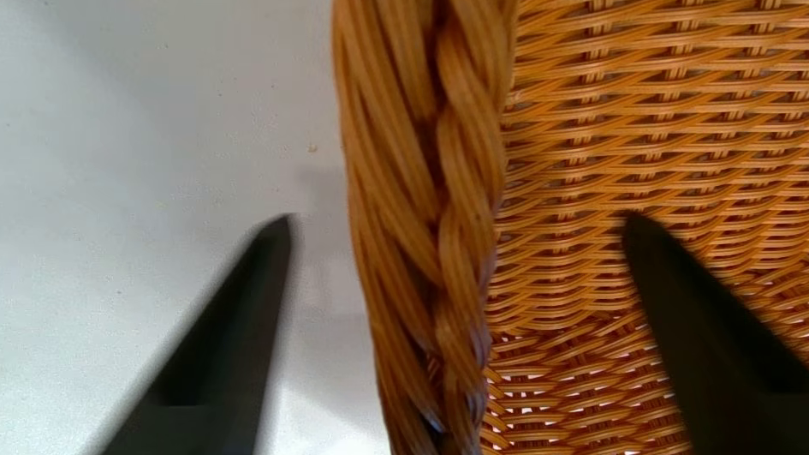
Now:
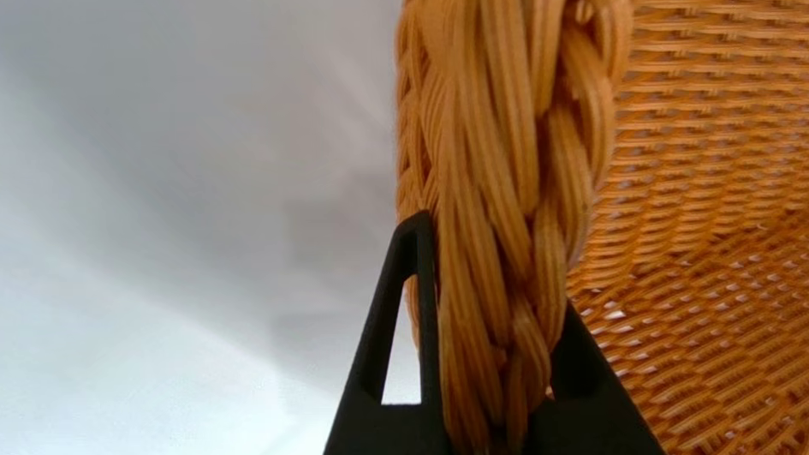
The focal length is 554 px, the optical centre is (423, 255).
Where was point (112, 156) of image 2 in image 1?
[193, 220]
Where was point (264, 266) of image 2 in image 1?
[349, 342]
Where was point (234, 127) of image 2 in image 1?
[337, 193]
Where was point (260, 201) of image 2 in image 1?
[354, 274]
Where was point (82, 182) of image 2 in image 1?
[156, 248]
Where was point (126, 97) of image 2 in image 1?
[216, 156]
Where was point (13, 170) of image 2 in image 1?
[80, 231]
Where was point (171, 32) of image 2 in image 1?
[278, 85]
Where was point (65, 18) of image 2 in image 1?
[155, 64]
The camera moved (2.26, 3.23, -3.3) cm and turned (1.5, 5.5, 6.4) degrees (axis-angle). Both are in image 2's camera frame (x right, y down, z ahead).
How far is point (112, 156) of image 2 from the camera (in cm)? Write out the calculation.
In image 1: (193, 220)
Lens distortion: small
Without the rotation = (193, 220) rotated by (-1.5, -5.5, -6.4) degrees = (126, 263)
Parallax in y = 263 - 156 = 107 px
Pixels from centre = 263 - 255 = 8 px
Depth = (focal length * move down - pixels from centre * move ahead) / parallax = (554 * 3.23 - 8 * (-3.3)) / 107 = (1789.42 - (-26.4)) / 107 = 1815.82 / 107 = 17.0 cm
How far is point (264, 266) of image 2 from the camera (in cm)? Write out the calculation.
In image 1: (349, 342)
Lens distortion: small
Without the rotation = (349, 342) rotated by (-1.5, -5.5, -6.4) degrees = (305, 369)
Parallax in y = 369 - 266 = 103 px
Pixels from centre = 369 - 255 = 114 px
Depth = (focal length * move down - pixels from centre * move ahead) / parallax = (554 * 3.23 - 114 * (-3.3)) / 103 = (1789.42 - (-376.2)) / 103 = 2165.62 / 103 = 21.0 cm
